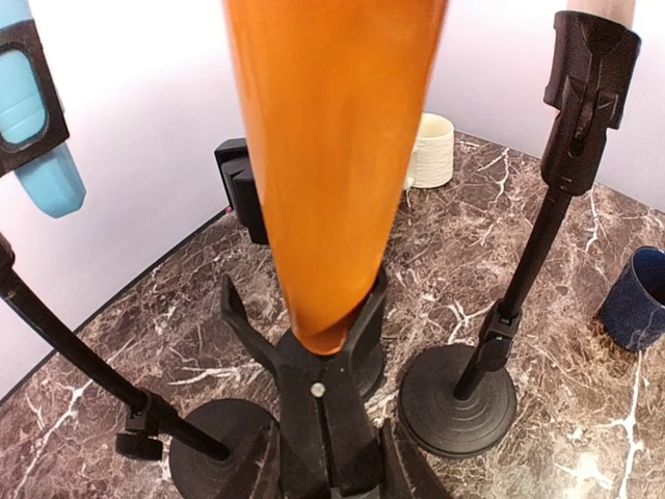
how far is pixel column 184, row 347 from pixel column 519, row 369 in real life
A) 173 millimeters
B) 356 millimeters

B)

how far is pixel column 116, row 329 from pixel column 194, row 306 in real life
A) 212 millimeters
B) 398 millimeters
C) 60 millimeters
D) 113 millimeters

D)

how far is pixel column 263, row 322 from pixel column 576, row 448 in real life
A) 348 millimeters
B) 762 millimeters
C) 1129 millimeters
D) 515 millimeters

A)

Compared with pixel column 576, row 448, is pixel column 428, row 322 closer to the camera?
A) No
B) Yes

A)

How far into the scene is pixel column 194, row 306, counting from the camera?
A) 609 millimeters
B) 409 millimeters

B)

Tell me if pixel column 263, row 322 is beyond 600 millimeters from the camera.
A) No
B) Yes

A)

